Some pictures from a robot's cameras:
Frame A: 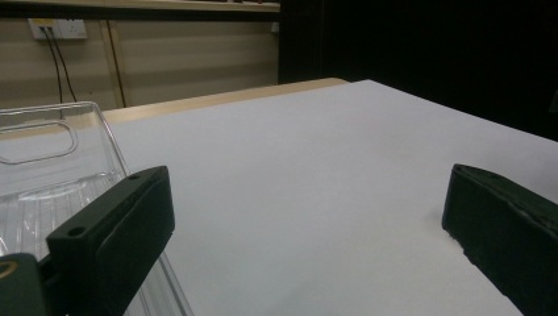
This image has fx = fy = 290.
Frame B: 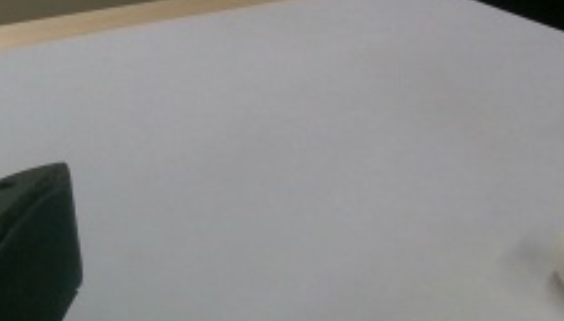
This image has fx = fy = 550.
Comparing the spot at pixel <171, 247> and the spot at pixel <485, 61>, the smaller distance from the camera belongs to the spot at pixel <171, 247>.
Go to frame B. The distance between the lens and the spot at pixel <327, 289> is 22.9 centimeters.
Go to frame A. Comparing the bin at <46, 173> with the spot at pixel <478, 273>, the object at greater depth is the bin at <46, 173>.
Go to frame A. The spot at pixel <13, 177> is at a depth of 24.0 centimeters.
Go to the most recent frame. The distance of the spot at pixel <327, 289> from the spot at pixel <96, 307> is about 9.2 centimeters.
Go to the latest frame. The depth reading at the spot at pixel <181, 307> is 21.3 centimeters.
